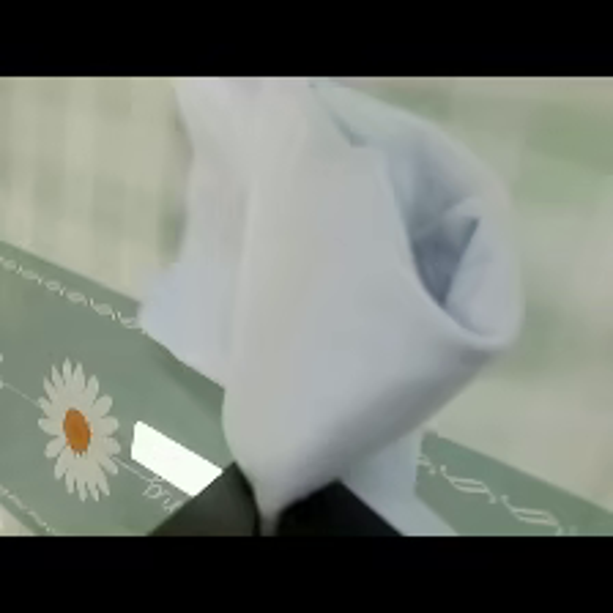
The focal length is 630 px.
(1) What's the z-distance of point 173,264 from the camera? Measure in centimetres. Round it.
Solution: Around 45 centimetres.
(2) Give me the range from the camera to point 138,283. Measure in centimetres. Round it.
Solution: Around 48 centimetres.
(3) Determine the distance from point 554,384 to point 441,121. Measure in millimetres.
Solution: Around 134 millimetres.
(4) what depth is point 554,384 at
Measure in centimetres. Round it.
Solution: Around 29 centimetres.
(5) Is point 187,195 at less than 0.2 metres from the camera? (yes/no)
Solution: No.
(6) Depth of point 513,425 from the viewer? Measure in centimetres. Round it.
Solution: Around 31 centimetres.
